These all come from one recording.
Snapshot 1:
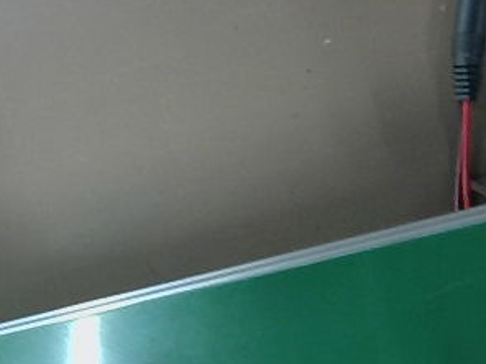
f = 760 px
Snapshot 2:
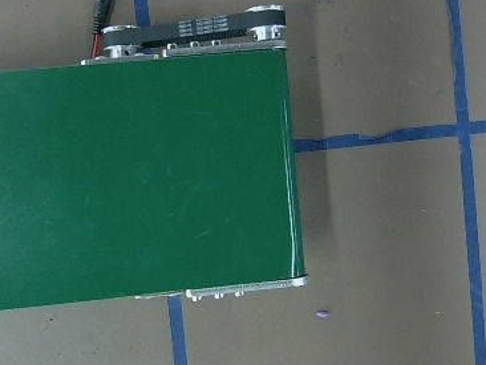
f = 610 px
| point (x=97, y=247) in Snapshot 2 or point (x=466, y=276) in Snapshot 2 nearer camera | point (x=97, y=247) in Snapshot 2 |
